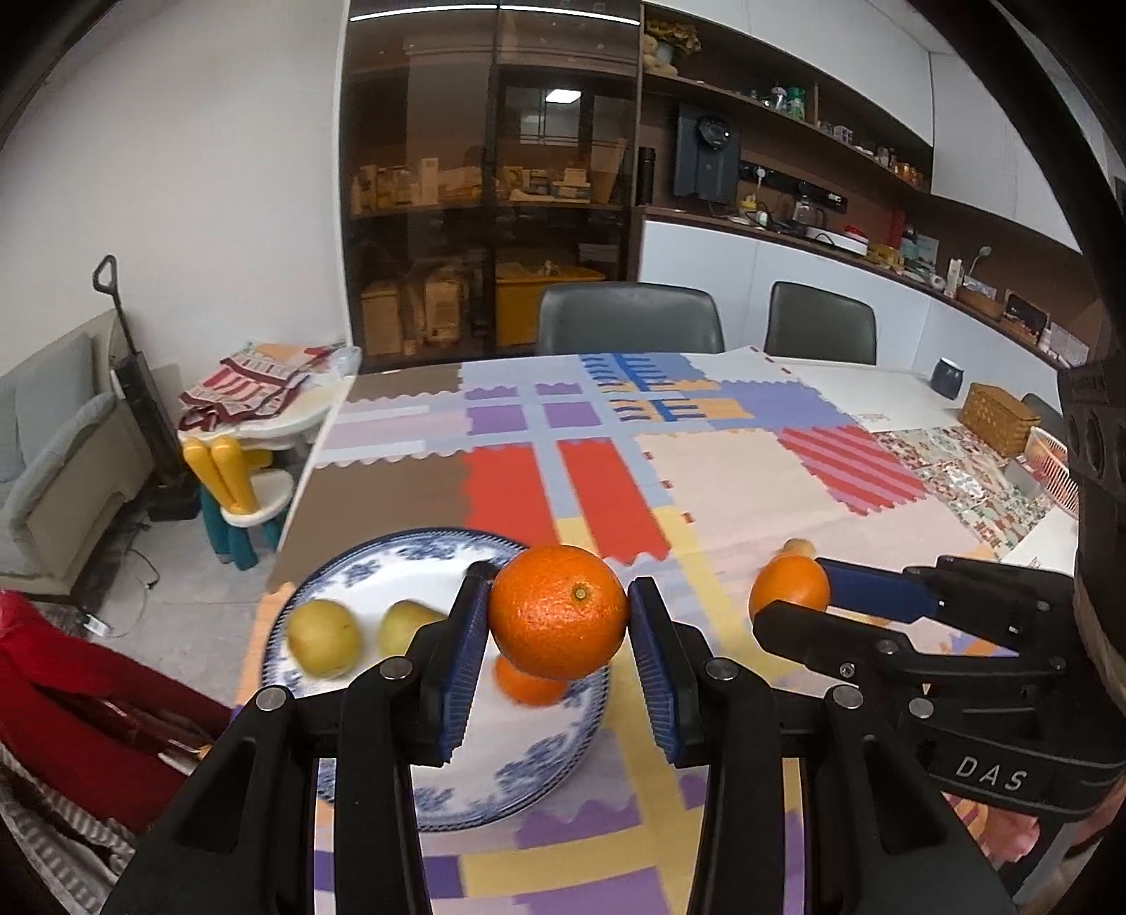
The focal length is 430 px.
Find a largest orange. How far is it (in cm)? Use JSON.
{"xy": [557, 604], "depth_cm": 10.5}
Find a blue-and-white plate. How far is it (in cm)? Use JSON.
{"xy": [518, 751], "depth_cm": 19.4}
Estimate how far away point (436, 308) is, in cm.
124.3
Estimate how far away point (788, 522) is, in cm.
36.4
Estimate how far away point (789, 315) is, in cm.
90.0
